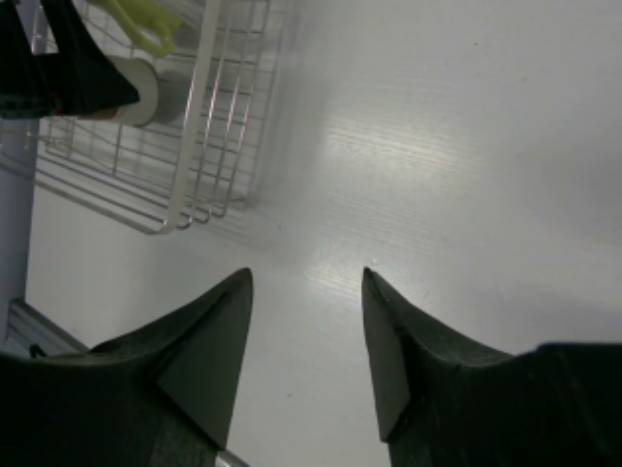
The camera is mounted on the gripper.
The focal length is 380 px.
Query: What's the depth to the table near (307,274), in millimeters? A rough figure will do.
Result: 387 mm.
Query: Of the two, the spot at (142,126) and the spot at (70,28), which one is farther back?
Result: The spot at (142,126).
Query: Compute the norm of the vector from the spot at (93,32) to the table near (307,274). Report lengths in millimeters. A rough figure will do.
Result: 472 mm.
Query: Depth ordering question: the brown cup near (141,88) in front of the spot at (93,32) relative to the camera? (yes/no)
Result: Yes.
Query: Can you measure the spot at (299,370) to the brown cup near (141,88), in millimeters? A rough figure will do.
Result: 345 mm.
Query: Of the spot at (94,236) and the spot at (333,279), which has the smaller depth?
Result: The spot at (333,279).
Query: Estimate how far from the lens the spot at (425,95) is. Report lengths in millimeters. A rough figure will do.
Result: 322 mm.
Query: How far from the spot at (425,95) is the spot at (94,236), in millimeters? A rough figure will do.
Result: 498 mm.
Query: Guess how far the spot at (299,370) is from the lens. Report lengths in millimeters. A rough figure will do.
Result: 398 mm.
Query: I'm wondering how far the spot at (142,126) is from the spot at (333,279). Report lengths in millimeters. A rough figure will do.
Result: 304 mm.
